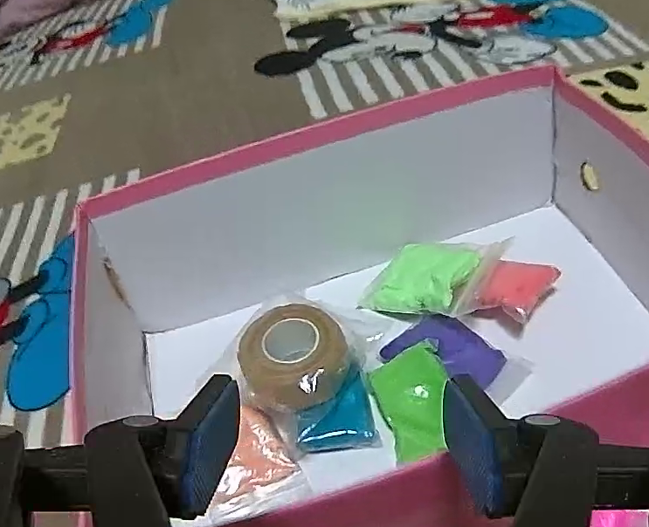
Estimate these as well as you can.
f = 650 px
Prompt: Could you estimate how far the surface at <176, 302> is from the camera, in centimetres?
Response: The camera is 38.5 cm from the surface at <176, 302>.

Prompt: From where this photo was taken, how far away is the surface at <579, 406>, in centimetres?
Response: Its depth is about 19.3 cm.

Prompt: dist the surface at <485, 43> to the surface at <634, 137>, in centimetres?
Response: It's about 35.8 cm.

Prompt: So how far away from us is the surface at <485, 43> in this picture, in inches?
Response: The surface at <485, 43> sits about 24.1 in away.

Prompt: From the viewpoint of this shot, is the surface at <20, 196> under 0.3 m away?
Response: nope

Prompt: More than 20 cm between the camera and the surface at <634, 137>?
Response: yep

